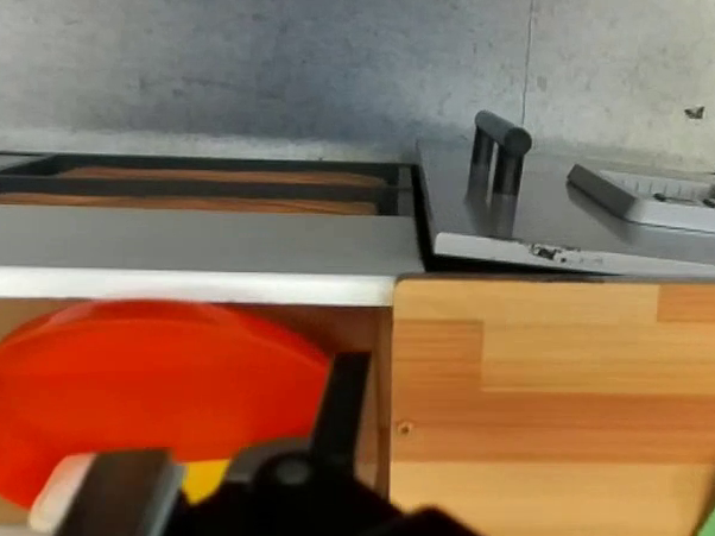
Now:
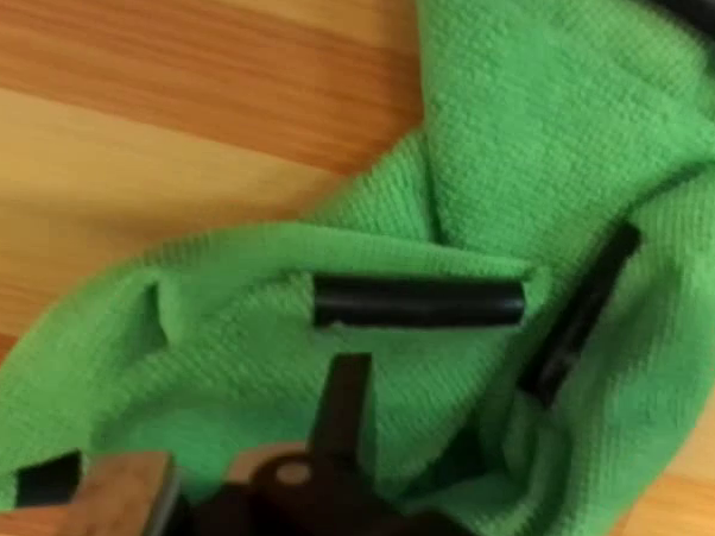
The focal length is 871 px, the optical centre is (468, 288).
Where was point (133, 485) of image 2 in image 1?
on the gripper
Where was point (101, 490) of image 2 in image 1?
on the gripper
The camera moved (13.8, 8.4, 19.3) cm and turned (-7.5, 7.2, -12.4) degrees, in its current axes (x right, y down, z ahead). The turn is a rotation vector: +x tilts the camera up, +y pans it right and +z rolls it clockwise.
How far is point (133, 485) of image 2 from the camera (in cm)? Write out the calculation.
In image 1: it moves with the camera, so can't triangulate
Depth by eye ~ 11.0 cm
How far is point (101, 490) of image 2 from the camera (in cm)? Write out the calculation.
In image 1: it moves with the camera, so can't triangulate
Depth by eye ~ 10.9 cm
